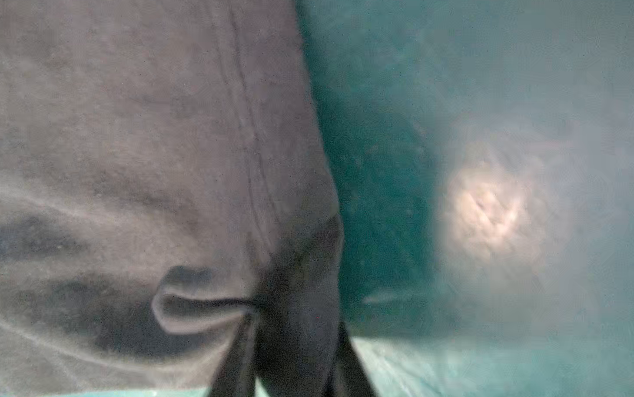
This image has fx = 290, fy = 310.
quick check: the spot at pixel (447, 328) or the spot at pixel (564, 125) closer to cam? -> spot at pixel (564, 125)
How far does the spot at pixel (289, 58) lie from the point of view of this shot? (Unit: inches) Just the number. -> 2.7
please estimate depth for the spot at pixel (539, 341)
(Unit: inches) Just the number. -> 3.5
